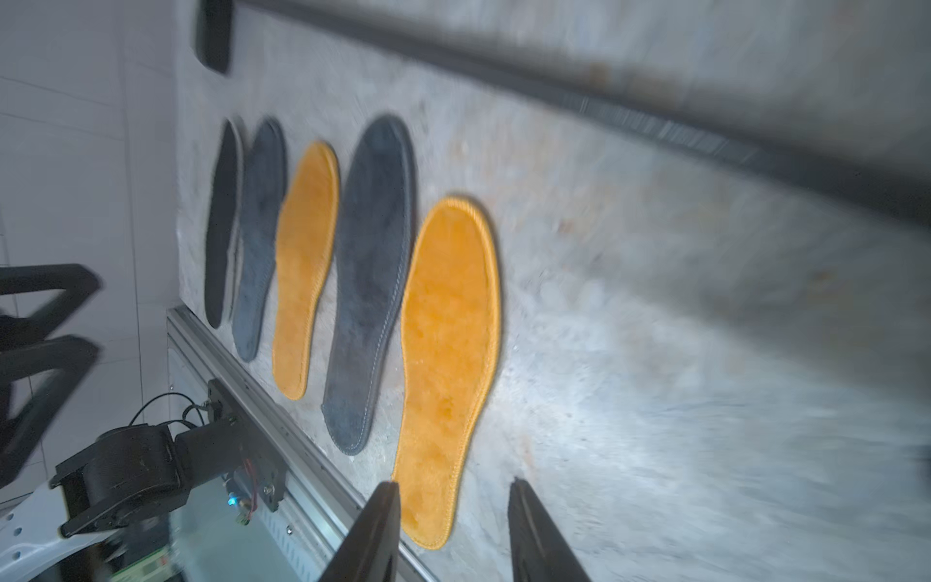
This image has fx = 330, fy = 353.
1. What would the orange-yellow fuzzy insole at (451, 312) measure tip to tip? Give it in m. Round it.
I make the orange-yellow fuzzy insole at (451, 312) about 0.24m.
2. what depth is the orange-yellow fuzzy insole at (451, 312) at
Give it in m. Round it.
About 0.21m.
